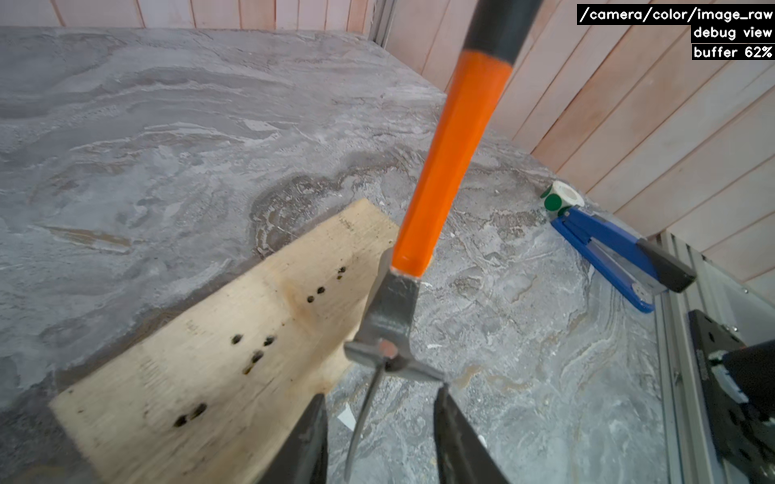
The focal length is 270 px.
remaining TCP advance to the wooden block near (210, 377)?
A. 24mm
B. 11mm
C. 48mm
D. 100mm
A.

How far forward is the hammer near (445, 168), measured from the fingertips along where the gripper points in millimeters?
28mm

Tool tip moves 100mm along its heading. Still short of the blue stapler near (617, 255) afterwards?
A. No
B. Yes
B.

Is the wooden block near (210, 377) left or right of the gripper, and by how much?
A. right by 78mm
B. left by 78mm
B.

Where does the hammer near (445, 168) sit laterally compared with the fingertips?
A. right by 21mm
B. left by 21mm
A.

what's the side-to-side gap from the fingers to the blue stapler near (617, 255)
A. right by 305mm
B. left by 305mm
A.

